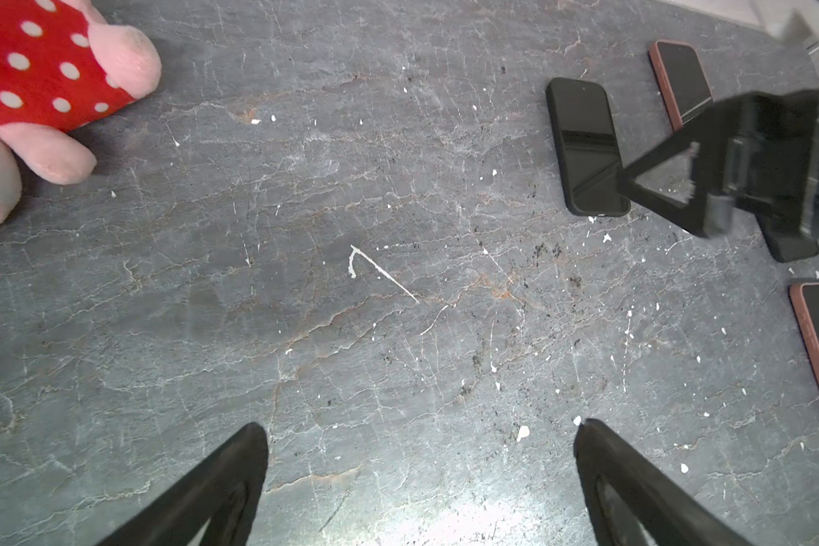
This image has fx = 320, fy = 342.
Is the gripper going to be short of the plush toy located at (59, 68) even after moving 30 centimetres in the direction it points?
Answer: no
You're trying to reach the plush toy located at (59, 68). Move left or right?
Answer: The answer is left.
